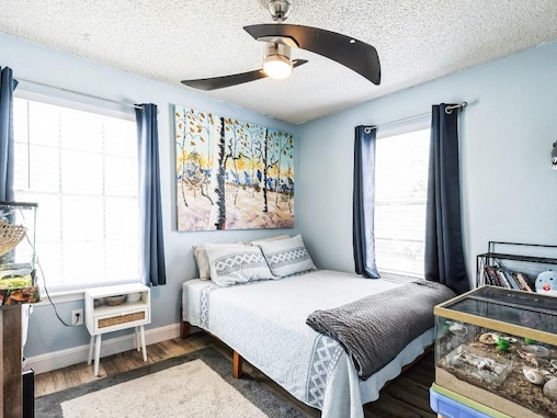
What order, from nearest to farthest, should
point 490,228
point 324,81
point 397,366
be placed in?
point 397,366, point 490,228, point 324,81

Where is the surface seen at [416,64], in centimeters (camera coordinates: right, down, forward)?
(115, -120, 230)

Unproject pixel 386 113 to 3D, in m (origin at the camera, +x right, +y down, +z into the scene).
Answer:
(1.15, -1.01, 2.94)

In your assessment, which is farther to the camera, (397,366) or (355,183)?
(355,183)

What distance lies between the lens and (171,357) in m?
2.50

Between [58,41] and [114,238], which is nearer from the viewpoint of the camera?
[58,41]

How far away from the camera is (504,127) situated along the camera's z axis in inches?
84.1

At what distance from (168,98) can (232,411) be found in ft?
8.97

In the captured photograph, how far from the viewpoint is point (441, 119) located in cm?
240

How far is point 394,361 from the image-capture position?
1.70 meters

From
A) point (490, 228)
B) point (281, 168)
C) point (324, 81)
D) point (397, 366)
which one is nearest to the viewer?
point (397, 366)

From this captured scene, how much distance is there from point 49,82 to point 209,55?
1267 millimetres

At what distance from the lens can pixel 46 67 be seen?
235cm

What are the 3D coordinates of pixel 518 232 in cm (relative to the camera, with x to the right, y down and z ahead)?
(185, 18, 205)

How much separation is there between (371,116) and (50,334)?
3.52 metres

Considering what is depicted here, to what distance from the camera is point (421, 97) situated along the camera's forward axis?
265cm

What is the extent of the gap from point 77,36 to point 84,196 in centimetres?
121

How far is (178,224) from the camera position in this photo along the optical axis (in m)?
2.92

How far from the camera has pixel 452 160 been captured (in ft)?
7.78

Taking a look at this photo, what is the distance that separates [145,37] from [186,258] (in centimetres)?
195

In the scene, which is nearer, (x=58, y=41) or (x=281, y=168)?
(x=58, y=41)

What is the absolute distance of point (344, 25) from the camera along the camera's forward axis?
188 centimetres

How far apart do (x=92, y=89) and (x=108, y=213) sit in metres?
1.06
